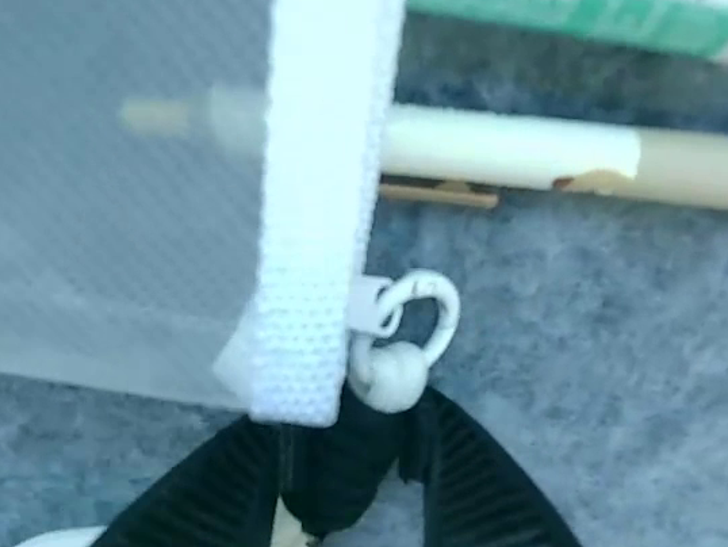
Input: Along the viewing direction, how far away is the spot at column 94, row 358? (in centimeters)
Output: 11.4 cm
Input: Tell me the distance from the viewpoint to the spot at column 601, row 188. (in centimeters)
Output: 9.4 cm
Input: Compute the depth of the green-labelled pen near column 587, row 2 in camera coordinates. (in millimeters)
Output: 76 mm
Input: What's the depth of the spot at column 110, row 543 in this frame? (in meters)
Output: 0.082 m
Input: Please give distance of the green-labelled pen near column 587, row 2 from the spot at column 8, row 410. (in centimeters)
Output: 12.2 cm
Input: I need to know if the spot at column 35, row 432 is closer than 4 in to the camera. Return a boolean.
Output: False
